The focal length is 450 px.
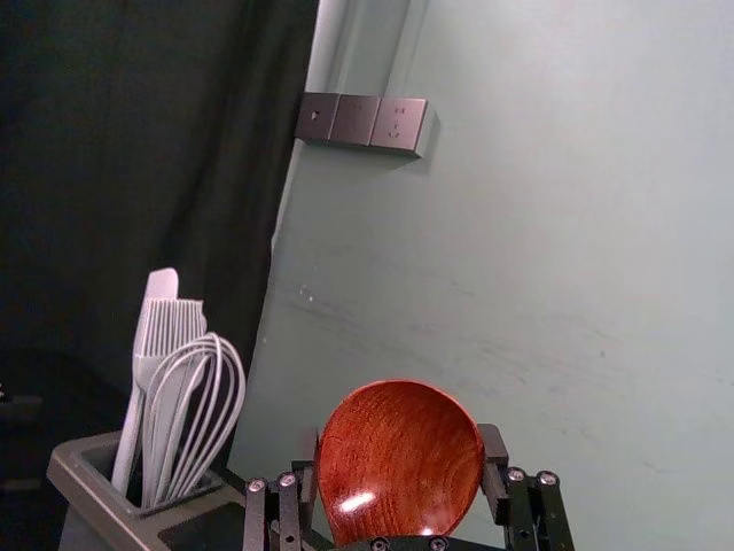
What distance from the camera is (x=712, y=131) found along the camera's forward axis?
0.562m

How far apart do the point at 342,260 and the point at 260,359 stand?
0.275 metres

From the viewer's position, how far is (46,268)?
2.257 feet

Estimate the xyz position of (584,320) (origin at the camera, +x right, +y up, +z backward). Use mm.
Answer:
(302, -61, -623)

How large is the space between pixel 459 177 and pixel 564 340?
29.5 cm

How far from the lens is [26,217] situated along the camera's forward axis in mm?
652

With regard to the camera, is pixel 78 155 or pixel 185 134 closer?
pixel 78 155

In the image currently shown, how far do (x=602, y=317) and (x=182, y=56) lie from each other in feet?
2.469

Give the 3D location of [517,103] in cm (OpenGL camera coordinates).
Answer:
(23.0, 26.3, -68.3)

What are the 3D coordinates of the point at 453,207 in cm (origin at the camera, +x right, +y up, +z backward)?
(14.0, 11.2, -72.6)

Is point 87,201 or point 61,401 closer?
point 61,401

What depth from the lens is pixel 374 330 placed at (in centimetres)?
78.5

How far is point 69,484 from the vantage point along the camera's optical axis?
0.710 feet

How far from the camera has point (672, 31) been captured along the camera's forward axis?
1.928 feet

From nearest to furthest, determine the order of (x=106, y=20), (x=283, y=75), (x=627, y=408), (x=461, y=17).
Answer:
(x=627, y=408) → (x=106, y=20) → (x=461, y=17) → (x=283, y=75)

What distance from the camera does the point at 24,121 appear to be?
0.619 m

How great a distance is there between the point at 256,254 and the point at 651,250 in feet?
2.141

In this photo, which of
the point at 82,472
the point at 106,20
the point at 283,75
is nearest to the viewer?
the point at 82,472

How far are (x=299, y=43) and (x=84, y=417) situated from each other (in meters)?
0.708

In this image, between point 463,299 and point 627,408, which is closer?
point 627,408

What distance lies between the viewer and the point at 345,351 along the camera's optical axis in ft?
2.666

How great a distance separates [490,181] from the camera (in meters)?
0.699

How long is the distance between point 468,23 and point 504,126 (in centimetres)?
18.9
